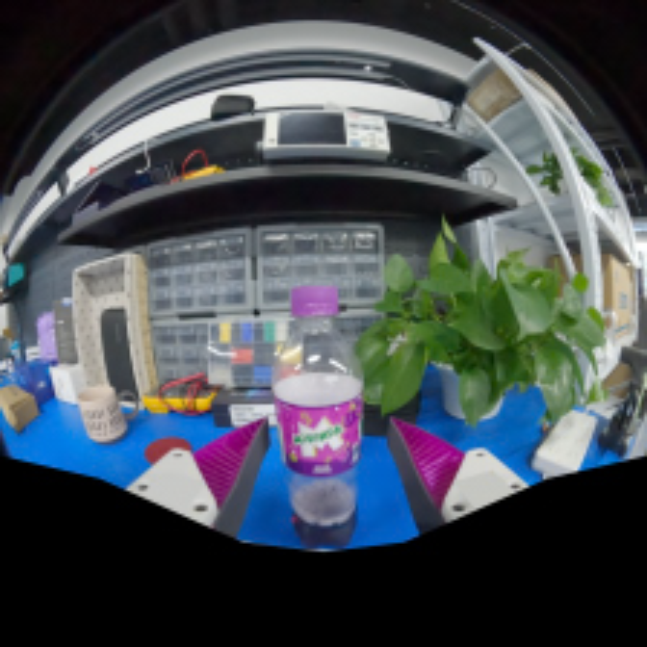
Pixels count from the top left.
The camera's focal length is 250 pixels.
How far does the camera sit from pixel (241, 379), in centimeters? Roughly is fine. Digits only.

47

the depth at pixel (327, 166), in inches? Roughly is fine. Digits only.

14

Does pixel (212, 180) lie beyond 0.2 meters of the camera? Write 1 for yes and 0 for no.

1

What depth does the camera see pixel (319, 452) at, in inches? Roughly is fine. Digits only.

6

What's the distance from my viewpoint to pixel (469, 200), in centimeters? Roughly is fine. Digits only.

45

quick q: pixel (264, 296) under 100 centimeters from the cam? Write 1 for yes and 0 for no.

1

